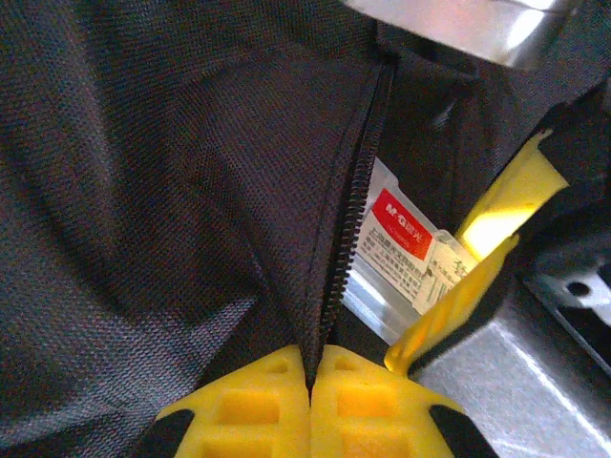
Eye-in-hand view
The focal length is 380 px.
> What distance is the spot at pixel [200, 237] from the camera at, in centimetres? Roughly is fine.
11
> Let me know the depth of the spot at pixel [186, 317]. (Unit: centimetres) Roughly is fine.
10
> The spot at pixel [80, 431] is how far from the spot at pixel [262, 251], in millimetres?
62
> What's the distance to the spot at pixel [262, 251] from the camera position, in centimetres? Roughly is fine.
9
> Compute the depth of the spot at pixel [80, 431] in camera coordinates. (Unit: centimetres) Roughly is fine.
9
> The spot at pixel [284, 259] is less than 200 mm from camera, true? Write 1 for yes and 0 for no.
1
